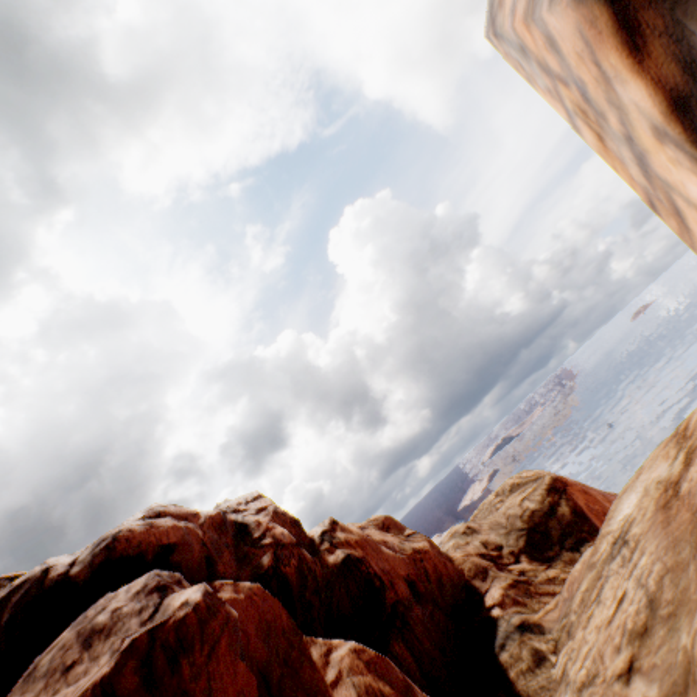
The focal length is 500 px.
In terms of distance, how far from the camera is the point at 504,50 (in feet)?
20.9

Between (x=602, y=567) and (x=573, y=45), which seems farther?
(x=602, y=567)

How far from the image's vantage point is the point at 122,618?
27.6ft

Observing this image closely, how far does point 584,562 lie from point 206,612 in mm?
12113

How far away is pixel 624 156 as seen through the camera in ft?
15.3

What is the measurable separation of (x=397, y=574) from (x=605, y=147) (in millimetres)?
16685

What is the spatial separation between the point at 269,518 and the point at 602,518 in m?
15.1

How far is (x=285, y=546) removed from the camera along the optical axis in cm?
1577

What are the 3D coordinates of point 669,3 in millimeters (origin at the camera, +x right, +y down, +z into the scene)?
(1326, -1430, 2210)

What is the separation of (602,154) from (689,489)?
8.38 meters

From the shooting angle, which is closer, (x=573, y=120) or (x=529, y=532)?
(x=573, y=120)

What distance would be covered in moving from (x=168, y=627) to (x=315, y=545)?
34.3 ft

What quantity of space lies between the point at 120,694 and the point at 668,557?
10301mm

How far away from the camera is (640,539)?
11.7m

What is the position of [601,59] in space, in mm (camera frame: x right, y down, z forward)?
(1644, -1889, 3450)

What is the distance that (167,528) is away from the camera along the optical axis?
12.6 meters

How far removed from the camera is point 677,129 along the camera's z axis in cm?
311

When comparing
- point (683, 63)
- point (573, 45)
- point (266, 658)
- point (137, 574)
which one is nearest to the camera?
point (683, 63)

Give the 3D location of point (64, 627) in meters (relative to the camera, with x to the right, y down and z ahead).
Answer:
(-6.05, 5.94, 10.00)

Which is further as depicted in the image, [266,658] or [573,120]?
[266,658]

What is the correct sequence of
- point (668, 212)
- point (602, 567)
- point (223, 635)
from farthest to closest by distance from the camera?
point (602, 567), point (223, 635), point (668, 212)

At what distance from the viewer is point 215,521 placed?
14.9m

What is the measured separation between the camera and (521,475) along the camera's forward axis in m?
29.1
